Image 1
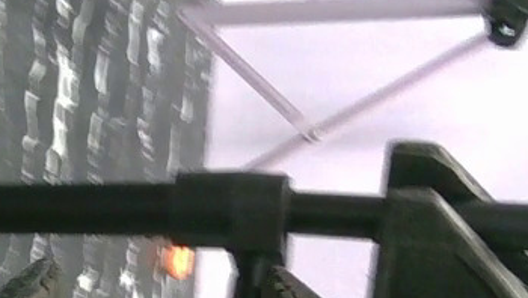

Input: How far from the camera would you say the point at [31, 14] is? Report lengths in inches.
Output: The z-distance from the camera to the point at [31, 14] is 13.3 inches.
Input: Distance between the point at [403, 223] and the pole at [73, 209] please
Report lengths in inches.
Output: Taking depth into account, the point at [403, 223] and the pole at [73, 209] are 3.5 inches apart.
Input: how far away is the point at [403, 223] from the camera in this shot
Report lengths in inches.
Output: From the viewpoint of this photo, the point at [403, 223] is 6.1 inches away.
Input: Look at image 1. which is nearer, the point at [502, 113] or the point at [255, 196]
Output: The point at [502, 113] and the point at [255, 196] differ in depth, and the closer of them is the point at [255, 196].
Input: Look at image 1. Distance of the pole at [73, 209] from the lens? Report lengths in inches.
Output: The pole at [73, 209] appears at a camera distance of 7.0 inches.
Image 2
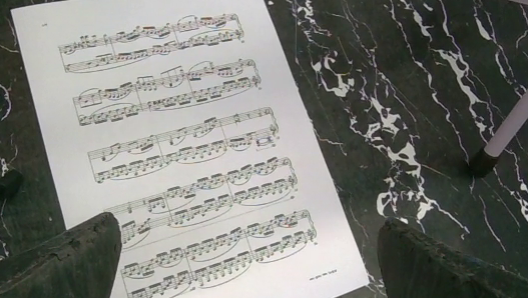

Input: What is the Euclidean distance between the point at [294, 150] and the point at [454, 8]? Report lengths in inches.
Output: The distance from the point at [294, 150] to the point at [454, 8] is 9.5 inches.
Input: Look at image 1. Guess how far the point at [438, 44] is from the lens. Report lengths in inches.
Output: The range from the camera to the point at [438, 44] is 33.2 inches.
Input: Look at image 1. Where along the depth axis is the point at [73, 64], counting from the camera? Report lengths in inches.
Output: The camera is separated from the point at [73, 64] by 15.4 inches.
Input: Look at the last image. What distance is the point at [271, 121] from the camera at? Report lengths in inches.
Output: The distance between the camera and the point at [271, 121] comes out to 14.6 inches.
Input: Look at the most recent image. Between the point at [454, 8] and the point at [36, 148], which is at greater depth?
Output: Of the pair the point at [454, 8] and the point at [36, 148], the one farther out is the point at [454, 8].
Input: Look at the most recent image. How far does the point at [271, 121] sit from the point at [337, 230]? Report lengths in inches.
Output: The straight-line distance between the point at [337, 230] and the point at [271, 121] is 4.2 inches.
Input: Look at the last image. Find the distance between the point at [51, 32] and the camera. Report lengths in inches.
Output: From the lens, the point at [51, 32] is about 13.7 inches away.
